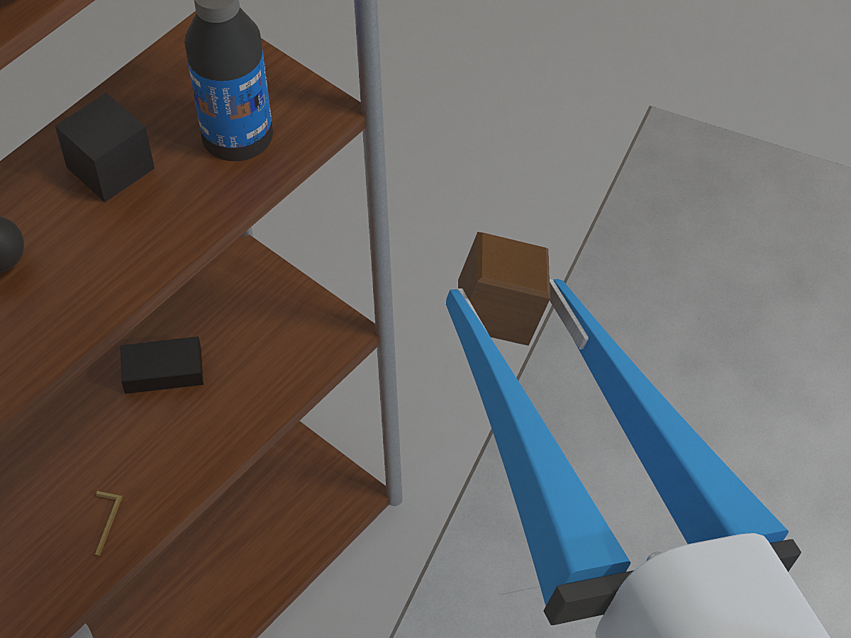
- Estimate depth: the block at (507,286). Tell me briefly.
- The estimated depth of the block at (507,286) from the camera is 56.4 cm.
- Estimate depth: the surface at (608,464). Tell me briefly.
- The estimated depth of the surface at (608,464) from the camera is 73.5 cm.
- Estimate depth: the surface at (475,327). Tell me briefly.
- The estimated depth of the surface at (475,327) from the camera is 55.5 cm.
- Estimate depth: the surface at (479,499). Tell me briefly.
- The estimated depth of the surface at (479,499) from the camera is 72.6 cm.
- Estimate depth: the surface at (352,603). Tell me briefly.
- The estimated depth of the surface at (352,603) from the camera is 170.5 cm.
- Estimate depth: the surface at (264,608). Tell me briefly.
- The estimated depth of the surface at (264,608) from the camera is 168.8 cm.
